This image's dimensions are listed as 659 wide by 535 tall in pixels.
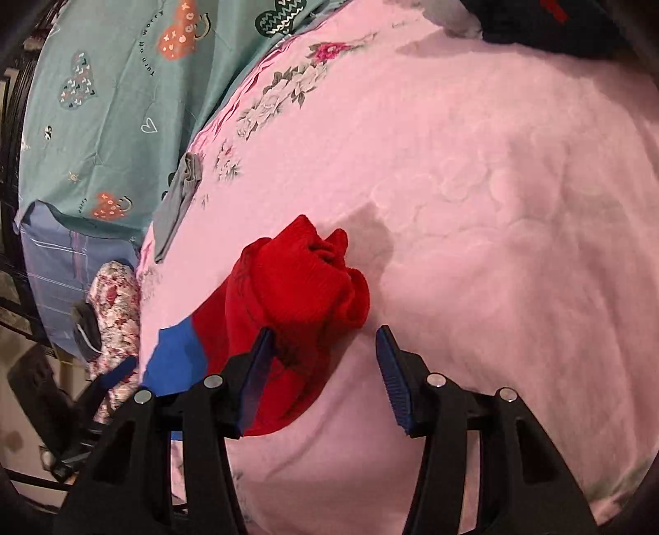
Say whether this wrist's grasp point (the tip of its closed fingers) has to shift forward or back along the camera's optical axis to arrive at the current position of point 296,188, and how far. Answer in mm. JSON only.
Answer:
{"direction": "forward", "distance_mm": 94}

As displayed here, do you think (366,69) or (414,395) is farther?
(366,69)

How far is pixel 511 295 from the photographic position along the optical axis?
0.282 ft

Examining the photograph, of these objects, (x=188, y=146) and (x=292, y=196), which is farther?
(x=188, y=146)

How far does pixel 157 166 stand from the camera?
567mm

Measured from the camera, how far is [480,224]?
106mm

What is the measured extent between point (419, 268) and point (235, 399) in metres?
0.10

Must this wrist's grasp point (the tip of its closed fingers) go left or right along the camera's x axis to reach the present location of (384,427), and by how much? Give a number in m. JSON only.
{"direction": "right", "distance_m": 0.028}

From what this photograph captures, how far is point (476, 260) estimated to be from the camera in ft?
0.34

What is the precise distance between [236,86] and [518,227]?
613 millimetres

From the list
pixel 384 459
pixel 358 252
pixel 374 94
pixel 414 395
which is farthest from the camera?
pixel 374 94

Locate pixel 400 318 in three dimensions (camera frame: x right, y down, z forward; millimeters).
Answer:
(37, 25, 120)

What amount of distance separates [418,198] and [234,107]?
0.52m

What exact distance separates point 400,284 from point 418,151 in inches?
3.53

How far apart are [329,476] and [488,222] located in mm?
164

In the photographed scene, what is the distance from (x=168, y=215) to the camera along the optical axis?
518 mm

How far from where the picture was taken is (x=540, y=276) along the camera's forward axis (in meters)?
0.08

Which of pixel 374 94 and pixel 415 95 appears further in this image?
pixel 374 94

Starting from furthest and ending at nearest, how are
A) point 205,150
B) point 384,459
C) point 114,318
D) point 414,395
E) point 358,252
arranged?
point 114,318 → point 205,150 → point 358,252 → point 384,459 → point 414,395

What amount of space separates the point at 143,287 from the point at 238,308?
78.9 cm

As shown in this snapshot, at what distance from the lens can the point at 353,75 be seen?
0.744 feet

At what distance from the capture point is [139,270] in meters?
0.73

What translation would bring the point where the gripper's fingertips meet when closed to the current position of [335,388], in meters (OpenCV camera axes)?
(0.004, 0.032, 0.003)

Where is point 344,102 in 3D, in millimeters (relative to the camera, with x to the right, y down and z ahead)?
(19, -171, 219)

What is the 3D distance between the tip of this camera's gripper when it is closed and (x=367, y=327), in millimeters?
22

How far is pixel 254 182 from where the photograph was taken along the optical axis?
0.29m

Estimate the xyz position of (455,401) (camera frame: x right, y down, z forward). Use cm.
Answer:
(3.9, 4.0, 6.1)
